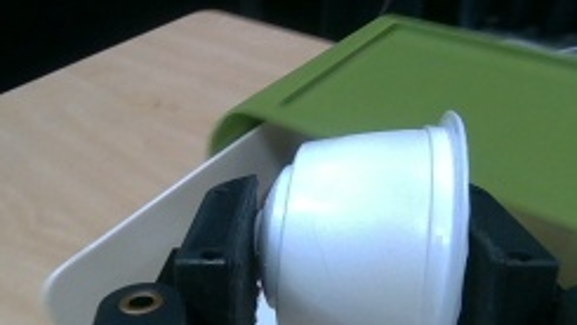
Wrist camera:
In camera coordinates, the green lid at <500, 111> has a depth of 20.6 centimeters.
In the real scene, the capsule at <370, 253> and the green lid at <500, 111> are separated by 14.9 centimeters, point to point.
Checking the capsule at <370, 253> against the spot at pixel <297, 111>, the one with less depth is the capsule at <370, 253>.
